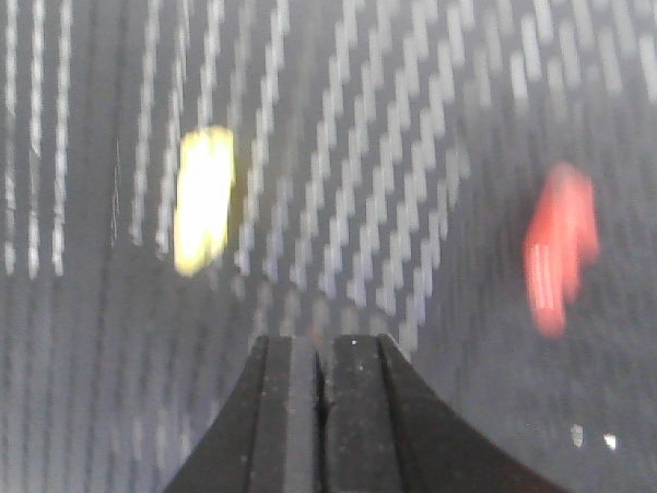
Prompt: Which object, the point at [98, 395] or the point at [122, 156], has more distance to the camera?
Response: point at [98, 395]

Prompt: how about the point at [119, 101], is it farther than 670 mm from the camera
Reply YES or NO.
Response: NO.

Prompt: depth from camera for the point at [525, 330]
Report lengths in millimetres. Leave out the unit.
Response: 275

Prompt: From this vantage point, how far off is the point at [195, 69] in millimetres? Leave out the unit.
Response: 272

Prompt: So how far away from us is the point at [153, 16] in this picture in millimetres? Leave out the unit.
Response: 271

